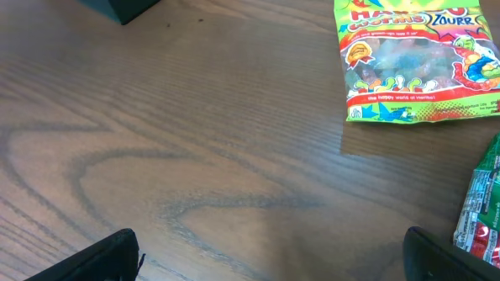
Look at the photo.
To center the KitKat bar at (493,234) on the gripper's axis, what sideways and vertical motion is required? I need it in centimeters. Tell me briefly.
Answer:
You'd move 13.0 cm right and 3.7 cm down.
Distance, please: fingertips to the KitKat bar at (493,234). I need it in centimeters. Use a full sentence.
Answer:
The KitKat bar at (493,234) is located 14.4 cm from the end effector's fingertips.
